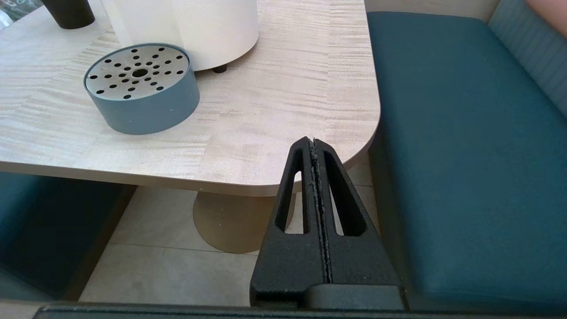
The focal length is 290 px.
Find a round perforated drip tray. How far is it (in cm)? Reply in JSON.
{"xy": [140, 70], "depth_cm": 34.7}
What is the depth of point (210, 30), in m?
0.363
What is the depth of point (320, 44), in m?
0.469
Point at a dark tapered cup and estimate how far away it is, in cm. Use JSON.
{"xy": [71, 12], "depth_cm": 49.5}
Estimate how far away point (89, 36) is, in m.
0.498
